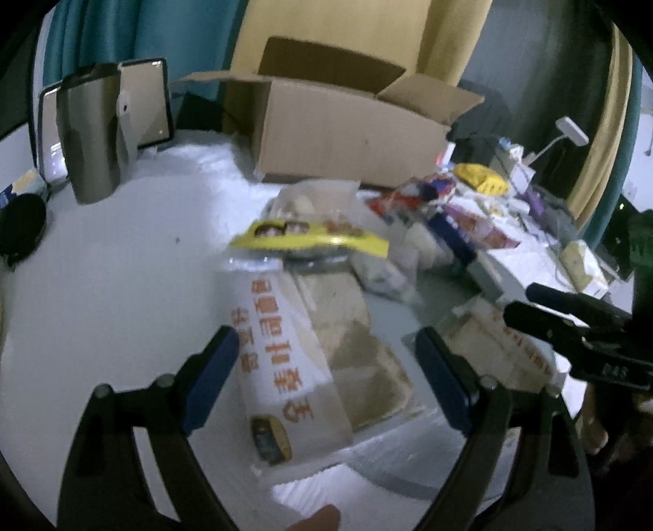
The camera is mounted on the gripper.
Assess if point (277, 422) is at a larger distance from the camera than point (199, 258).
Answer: No
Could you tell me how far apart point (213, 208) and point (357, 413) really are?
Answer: About 22.5 cm
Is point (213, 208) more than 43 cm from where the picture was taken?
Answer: No
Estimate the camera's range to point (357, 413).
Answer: About 10.2 cm
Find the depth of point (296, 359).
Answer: About 11.4 cm
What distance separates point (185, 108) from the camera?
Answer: About 37.0 cm
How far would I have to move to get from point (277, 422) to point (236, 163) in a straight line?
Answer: About 32.0 cm
